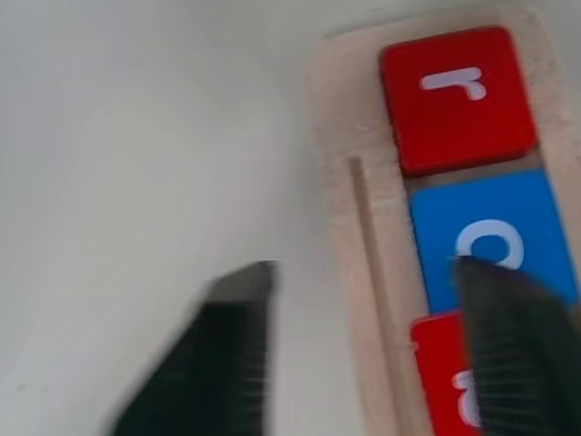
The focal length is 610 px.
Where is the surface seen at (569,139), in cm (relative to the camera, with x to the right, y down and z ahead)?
(6.8, -1.9, 14.3)

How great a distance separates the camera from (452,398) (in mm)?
127

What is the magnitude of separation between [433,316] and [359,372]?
2.2 centimetres

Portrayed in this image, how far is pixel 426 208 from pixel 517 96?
0.116ft

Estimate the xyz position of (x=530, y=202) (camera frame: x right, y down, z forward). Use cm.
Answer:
(5.5, -0.4, 13.5)

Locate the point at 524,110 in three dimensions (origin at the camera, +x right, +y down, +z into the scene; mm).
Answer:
(56, -26, 141)

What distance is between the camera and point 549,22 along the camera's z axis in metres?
0.155

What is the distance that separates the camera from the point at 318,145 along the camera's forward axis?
0.515 ft

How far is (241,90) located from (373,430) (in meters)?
0.095

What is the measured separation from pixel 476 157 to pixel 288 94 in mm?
54

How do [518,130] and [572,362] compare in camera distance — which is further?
[518,130]

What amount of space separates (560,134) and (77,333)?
0.133 m

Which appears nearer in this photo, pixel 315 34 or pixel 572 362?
pixel 572 362

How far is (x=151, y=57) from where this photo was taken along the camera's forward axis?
0.177 metres

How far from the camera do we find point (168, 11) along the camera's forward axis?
179mm

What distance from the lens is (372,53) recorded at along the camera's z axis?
160 mm

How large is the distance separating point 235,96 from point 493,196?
0.074 metres

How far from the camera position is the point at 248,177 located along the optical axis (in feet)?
0.526

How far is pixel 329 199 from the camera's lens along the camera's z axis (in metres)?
0.153

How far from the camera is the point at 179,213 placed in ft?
0.534
